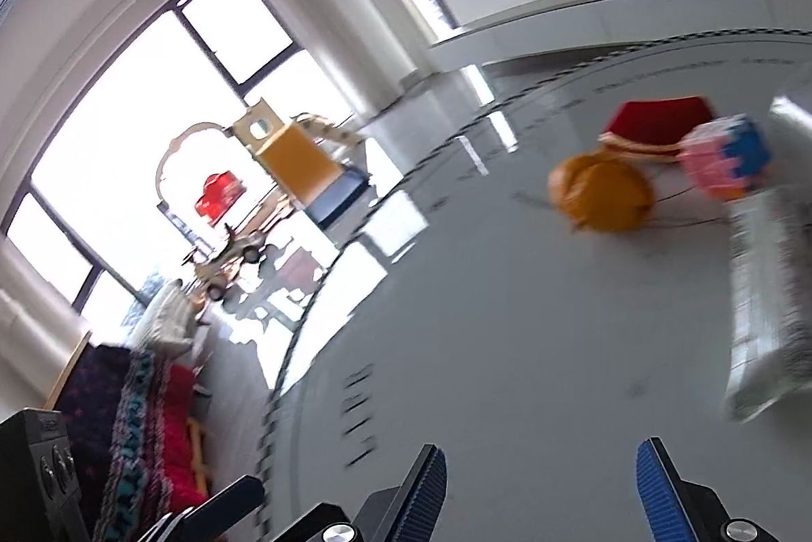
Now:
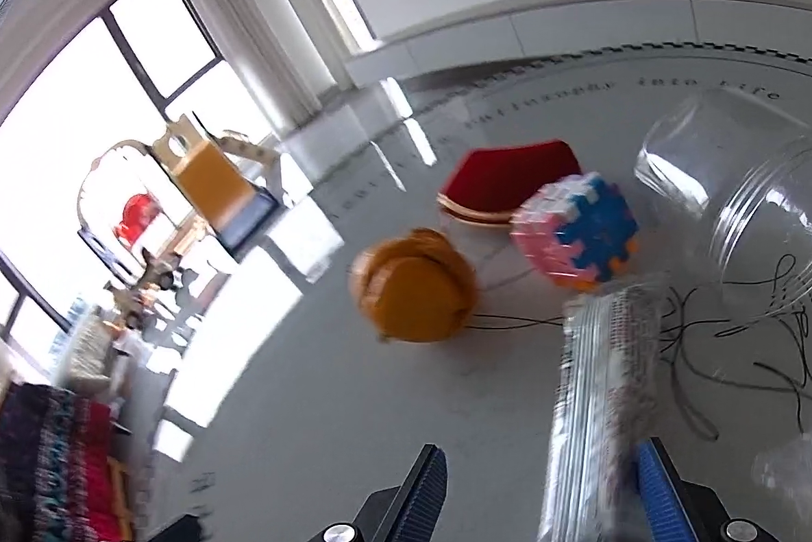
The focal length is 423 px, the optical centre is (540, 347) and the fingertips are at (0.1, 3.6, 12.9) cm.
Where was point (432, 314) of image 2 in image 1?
[623, 209]
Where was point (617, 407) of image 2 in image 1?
[786, 251]
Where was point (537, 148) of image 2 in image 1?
[680, 101]
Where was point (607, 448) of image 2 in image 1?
[784, 275]
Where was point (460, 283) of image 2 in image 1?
[645, 186]
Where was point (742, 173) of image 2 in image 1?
out of view
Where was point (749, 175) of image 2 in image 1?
out of view
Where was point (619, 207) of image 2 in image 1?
[757, 141]
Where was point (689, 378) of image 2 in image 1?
out of view
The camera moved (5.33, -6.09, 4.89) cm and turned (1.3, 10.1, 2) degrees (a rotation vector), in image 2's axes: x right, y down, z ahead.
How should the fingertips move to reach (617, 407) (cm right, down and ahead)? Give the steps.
In image 1: (786, 251)
Lens distortion: too large to triangulate
Estimated depth ≈ 13.2 cm
Right of the camera = (x − centre x) × depth ÷ focal length = (617 − 540) × 13.2 ÷ 423 = 2.4 cm
Down from the camera = (y − centre y) × depth ÷ focal length = (407 − 347) × 13.2 ÷ 423 = 1.9 cm
From the fingertips = (right, down, depth) − fingertips = (2.4, 1.9, 13.2) − (0.1, 3.6, 12.9) = (2.3, -1.7, 0.3) cm
Between the fingers? maybe
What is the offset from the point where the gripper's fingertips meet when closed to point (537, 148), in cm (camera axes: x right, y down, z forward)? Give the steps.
In image 1: (680, 101)
Lens distortion: too large to triangulate
Estimated depth ≈ 22.8 cm
Right of the camera ≈ -0.2 cm
Down from the camera ≈ -11.6 cm
From the fingertips = (right, down, depth) − fingertips = (-0.2, -11.6, 22.8) − (0.1, 3.6, 12.9) = (-0.3, -15.2, 9.9) cm
Between the fingers? no
